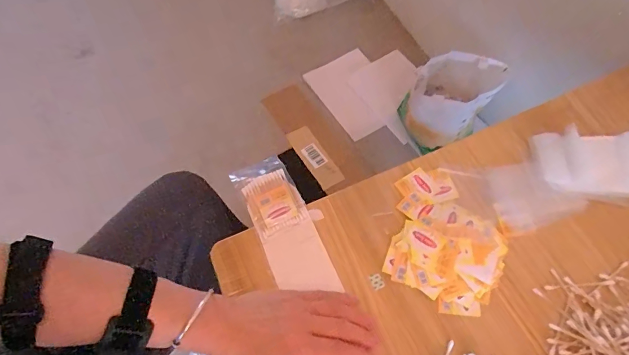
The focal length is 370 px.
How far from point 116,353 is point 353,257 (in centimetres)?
25.6

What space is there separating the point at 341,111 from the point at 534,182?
1.700 m

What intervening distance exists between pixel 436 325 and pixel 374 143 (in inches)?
43.17

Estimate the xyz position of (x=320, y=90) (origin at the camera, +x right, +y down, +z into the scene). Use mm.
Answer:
(34, -464, 2001)

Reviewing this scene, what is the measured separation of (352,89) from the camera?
6.641ft

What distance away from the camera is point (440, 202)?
46.7cm

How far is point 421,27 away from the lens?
7.547 ft

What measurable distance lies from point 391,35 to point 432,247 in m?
2.207

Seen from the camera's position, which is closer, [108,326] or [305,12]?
[108,326]

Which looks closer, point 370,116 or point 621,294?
point 621,294

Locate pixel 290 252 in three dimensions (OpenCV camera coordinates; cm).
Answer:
(-2.8, 8.9, 44.3)

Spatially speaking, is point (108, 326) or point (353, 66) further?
point (353, 66)

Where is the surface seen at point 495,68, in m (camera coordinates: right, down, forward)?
(0.540, -0.325, 1.112)

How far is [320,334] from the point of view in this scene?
362 mm

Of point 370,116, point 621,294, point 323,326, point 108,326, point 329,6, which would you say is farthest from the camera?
point 329,6

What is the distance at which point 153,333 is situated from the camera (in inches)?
13.19

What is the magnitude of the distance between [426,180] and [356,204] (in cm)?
9.7

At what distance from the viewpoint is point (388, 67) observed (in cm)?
190.1

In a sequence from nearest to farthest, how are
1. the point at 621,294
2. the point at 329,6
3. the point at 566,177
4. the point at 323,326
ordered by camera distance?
1. the point at 323,326
2. the point at 621,294
3. the point at 566,177
4. the point at 329,6

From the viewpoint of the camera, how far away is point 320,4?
7.883ft

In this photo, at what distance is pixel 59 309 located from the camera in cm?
29.7

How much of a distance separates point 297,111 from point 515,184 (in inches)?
48.97

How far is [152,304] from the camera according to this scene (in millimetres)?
343
